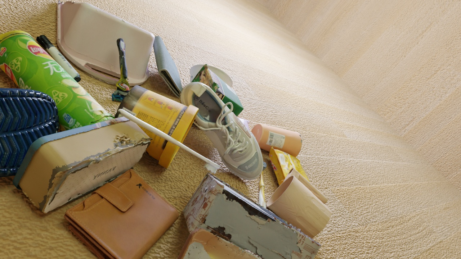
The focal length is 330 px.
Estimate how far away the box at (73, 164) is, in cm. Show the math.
Endpoints: (16, 187), (140, 127)
Actual span ≈ 18.2 cm
Span in pixels = √((140 − 16)² + (187 − 127)²) = 138 px
Depth = focal length × actual span ÷ span in pixels = 330 × 18.2 ÷ 138 = 43.5 cm
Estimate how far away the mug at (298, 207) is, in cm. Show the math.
Endpoints: (278, 186), (326, 224)
Actual span ≈ 12.7 cm
Span in pixels = √((326 − 278)² + (224 − 186)²) = 61 px
Depth = focal length × actual span ÷ span in pixels = 330 × 12.7 ÷ 61 = 68.7 cm
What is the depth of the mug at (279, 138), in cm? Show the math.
Endpoints: (251, 132), (301, 144)
Actual span ≈ 13.4 cm
Span in pixels = √((301 − 251)² + (144 − 132)²) = 51 px
Depth = focal length × actual span ÷ span in pixels = 330 × 13.4 ÷ 51 = 86.7 cm
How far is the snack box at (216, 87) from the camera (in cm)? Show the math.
Endpoints: (191, 68), (242, 107)
Actual span ≈ 15.2 cm
Span in pixels = √((242 − 191)² + (107 − 68)²) = 64 px
Depth = focal length × actual span ÷ span in pixels = 330 × 15.2 ÷ 64 = 78.4 cm
